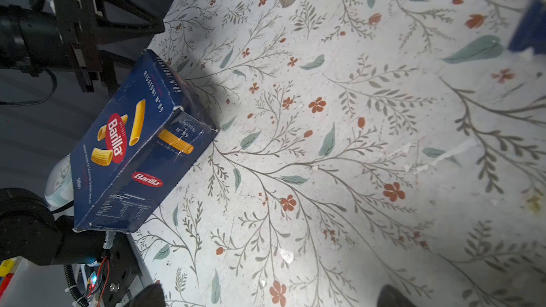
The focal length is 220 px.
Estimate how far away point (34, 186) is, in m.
0.492
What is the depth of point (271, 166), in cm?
22.8
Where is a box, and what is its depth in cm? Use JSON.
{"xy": [153, 130], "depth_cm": 23.1}
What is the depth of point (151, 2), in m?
0.485
